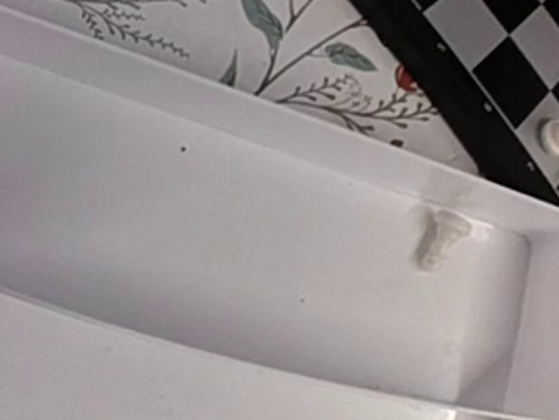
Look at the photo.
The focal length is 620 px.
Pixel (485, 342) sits 9.6 in from the camera.
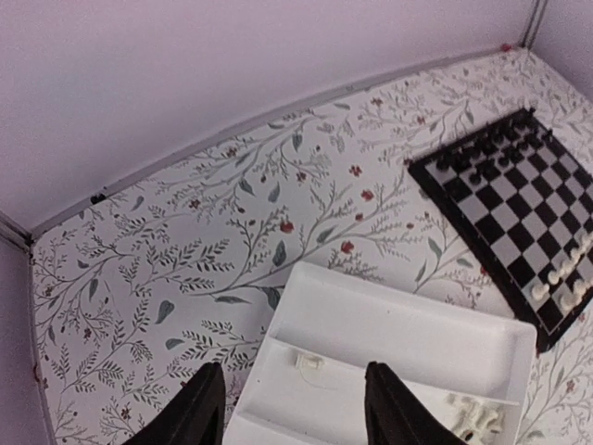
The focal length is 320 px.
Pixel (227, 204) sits 15.5 in from the camera.
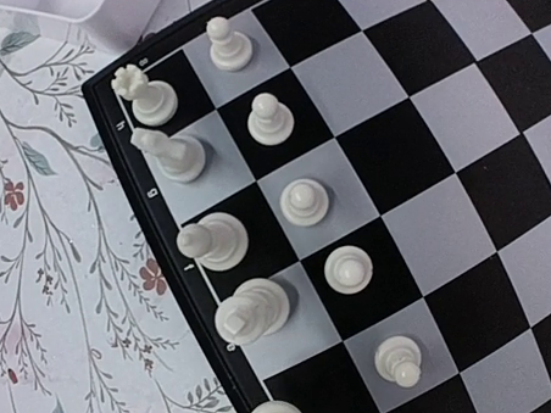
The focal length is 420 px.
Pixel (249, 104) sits 5.8 in from the camera.
